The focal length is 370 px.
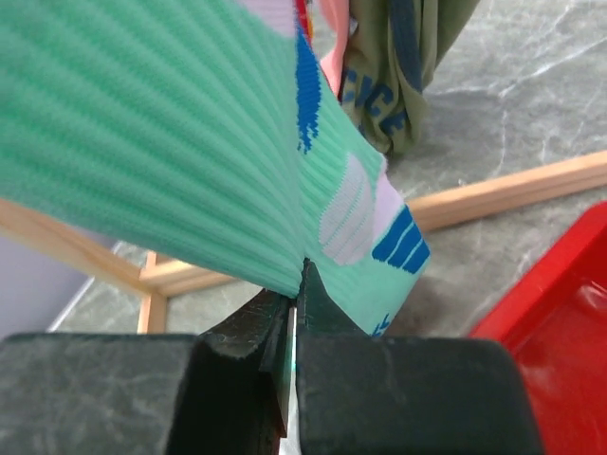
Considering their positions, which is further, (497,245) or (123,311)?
(123,311)

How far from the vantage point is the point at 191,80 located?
72mm

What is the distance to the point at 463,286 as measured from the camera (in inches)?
11.63

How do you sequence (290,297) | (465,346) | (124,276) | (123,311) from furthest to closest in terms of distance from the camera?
1. (123,311)
2. (124,276)
3. (290,297)
4. (465,346)

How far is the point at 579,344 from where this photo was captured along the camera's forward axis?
0.817ft

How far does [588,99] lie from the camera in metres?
0.34

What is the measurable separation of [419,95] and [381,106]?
3.3 cm

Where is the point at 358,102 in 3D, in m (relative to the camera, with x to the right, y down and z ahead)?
(0.042, -0.106, 0.322)

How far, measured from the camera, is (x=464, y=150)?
0.36 metres

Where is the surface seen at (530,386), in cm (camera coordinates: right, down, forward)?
(14.7, 10.7, 24.6)

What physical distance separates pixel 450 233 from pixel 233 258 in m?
0.27

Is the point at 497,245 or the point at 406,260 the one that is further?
the point at 497,245

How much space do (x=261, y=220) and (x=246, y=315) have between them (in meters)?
0.03

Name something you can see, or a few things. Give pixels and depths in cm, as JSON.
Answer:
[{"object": "teal sock", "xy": [171, 133], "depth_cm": 7.1}]

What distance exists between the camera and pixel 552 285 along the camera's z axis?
0.21 metres

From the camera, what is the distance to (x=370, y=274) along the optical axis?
0.628 feet

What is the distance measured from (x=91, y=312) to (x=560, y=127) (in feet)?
1.68

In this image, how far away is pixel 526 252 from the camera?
11.50 inches
